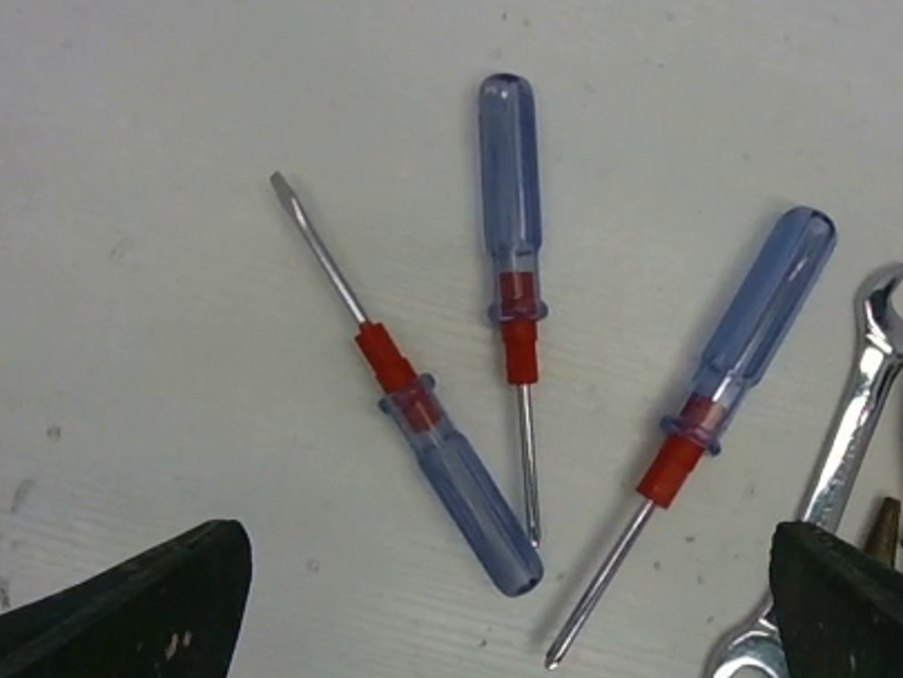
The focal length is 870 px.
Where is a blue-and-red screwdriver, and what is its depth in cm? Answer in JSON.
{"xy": [507, 99], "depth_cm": 28.5}
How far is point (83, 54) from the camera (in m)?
0.270
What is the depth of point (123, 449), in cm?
27.9
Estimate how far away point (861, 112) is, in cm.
32.5
